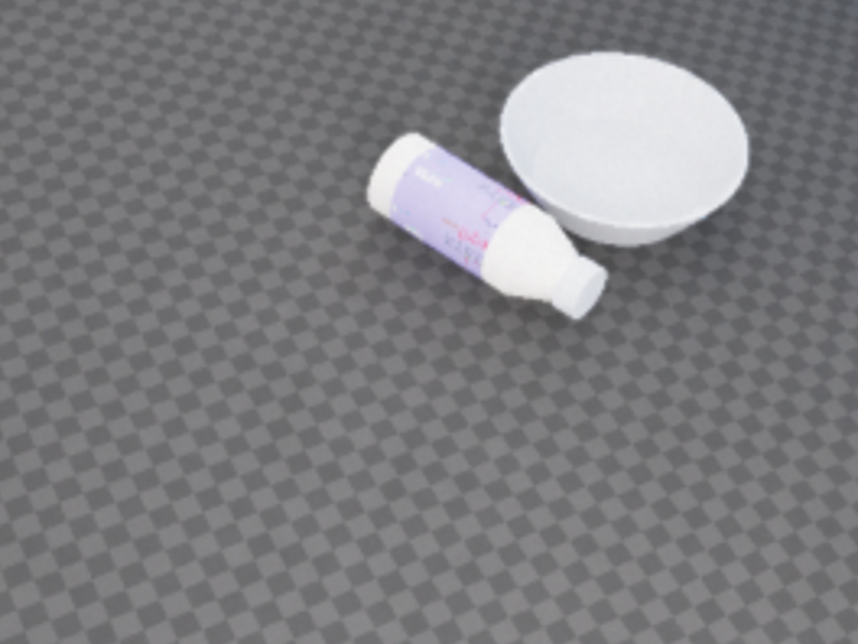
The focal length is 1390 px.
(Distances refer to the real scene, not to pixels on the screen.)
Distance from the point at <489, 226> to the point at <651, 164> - 142 mm
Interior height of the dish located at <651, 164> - 33 mm
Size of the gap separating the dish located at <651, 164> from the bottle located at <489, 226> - 8 mm
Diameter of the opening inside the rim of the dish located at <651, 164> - 135 mm
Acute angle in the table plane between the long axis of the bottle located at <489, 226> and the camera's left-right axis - 40°
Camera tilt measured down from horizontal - 51°
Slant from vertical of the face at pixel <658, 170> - 90°
